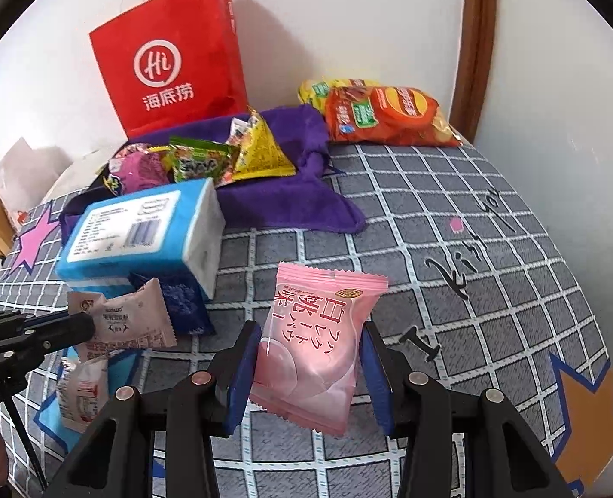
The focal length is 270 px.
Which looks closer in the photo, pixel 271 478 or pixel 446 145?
pixel 271 478

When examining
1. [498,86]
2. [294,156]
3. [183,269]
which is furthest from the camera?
[498,86]

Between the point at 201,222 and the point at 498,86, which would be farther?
the point at 498,86

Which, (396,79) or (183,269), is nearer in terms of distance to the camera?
(183,269)

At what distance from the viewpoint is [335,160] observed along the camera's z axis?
0.308 m

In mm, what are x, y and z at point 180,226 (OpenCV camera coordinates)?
(-88, -16, 170)

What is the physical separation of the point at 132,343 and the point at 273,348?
0.110m

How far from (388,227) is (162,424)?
222mm

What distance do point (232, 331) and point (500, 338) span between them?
0.202 metres

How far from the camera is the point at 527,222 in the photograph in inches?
9.14

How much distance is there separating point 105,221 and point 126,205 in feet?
0.081

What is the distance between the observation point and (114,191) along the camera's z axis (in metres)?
0.229

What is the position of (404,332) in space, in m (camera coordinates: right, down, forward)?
(0.068, 0.058, 0.168)

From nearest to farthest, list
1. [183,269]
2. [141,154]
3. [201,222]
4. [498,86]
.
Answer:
[183,269], [201,222], [141,154], [498,86]

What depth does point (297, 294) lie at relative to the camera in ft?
0.376

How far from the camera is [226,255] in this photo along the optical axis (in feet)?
0.737

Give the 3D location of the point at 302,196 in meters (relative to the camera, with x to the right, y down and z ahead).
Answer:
(-0.004, -0.045, 0.224)

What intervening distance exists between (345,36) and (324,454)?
1.916ft

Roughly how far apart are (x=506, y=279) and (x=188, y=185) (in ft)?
0.938

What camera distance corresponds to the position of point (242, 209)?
0.232m

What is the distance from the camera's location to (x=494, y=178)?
0.941 feet

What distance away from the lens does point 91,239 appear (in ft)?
0.563

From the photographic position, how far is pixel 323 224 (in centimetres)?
23.5
